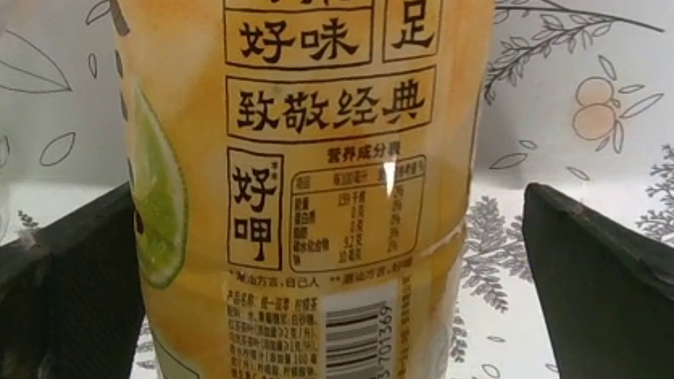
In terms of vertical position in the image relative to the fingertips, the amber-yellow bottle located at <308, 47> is further up.
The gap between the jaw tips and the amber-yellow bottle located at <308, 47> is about 7.6 cm.
